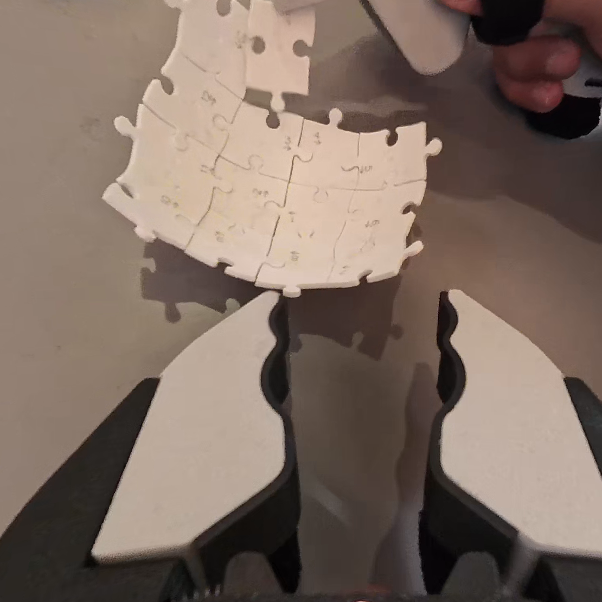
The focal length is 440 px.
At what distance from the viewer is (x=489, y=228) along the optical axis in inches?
7.53

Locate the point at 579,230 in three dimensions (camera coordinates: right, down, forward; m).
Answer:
(0.138, -0.034, 0.197)

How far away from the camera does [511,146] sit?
0.208 metres

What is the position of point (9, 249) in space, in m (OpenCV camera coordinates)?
(-0.094, -0.016, 0.165)

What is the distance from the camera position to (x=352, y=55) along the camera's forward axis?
0.213 meters

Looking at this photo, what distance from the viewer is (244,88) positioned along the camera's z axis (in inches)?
6.95

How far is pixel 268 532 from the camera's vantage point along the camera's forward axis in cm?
7.0

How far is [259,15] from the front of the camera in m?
0.168

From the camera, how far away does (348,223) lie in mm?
167

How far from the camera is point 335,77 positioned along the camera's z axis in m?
0.207

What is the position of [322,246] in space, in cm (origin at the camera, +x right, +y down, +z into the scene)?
(1.0, -1.9, 16.4)

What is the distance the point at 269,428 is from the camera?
8.0 cm

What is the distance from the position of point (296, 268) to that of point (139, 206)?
0.170 ft

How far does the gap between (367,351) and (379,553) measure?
7.1 cm
